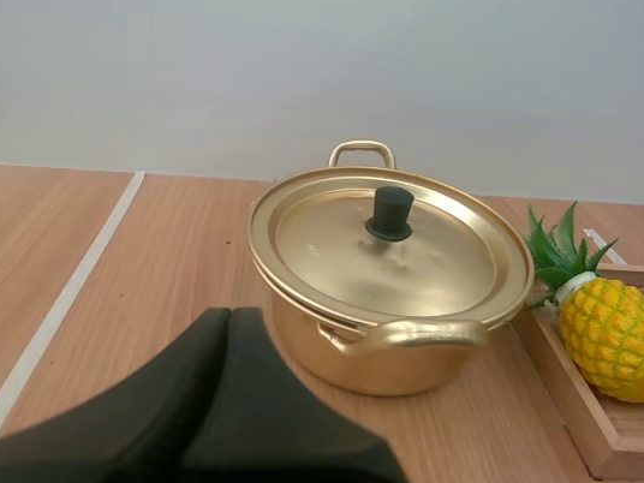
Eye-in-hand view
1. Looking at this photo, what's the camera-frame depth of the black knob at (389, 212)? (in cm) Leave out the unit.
27.1
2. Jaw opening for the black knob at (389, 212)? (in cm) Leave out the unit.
2.1
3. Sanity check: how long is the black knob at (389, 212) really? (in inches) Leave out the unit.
1.3
